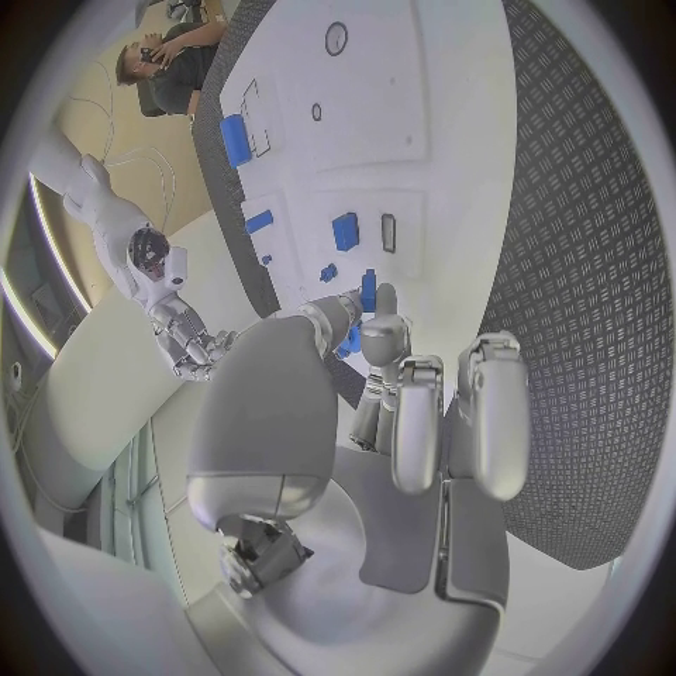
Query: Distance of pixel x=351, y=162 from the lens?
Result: approximately 11.4 centimeters
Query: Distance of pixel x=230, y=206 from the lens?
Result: approximately 35.2 centimeters
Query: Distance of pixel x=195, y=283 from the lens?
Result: approximately 111.2 centimeters
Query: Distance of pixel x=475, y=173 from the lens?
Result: approximately 7.0 centimeters
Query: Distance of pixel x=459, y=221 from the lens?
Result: approximately 8.9 centimeters
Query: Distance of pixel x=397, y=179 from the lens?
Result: approximately 10.2 centimeters
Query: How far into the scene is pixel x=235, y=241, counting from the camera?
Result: approximately 42.6 centimeters
